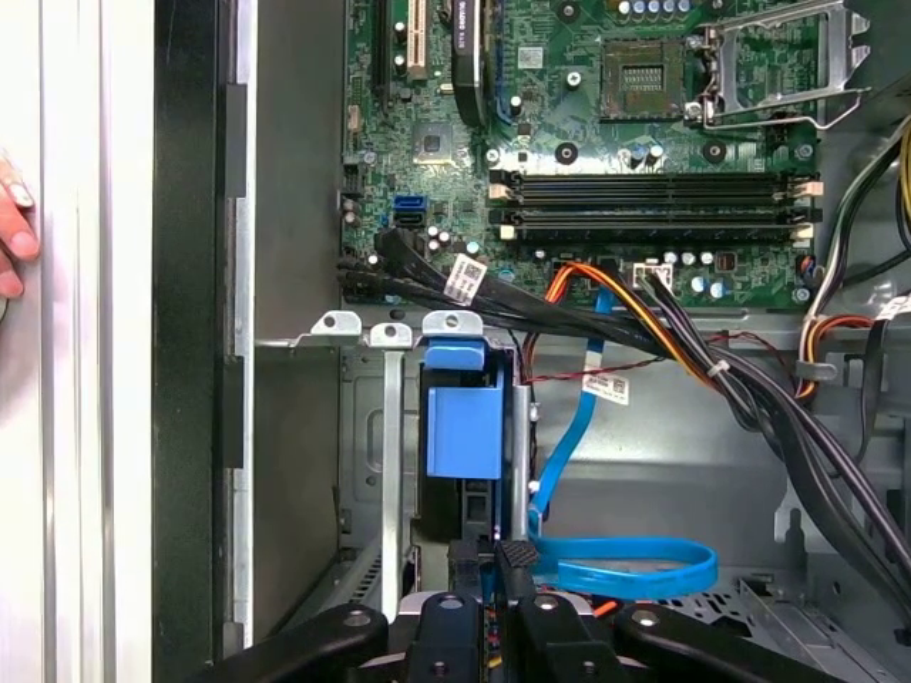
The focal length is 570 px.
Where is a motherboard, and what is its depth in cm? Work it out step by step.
Location: (535, 135)
Opposite edges: (345, 151), (815, 155)
Size in pixels = sqrt((815 - 345)^2 + (155 - 151)^2) = 470 px
True size ≈ 24.3 cm
Depth = focal length * true size / size in pixels = 570 * 24.3 / 470 = 29.5 cm
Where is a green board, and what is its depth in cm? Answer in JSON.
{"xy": [543, 49], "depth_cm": 29.8}
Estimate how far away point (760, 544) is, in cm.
30.6
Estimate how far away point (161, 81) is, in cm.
15.4
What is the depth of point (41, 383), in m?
0.354
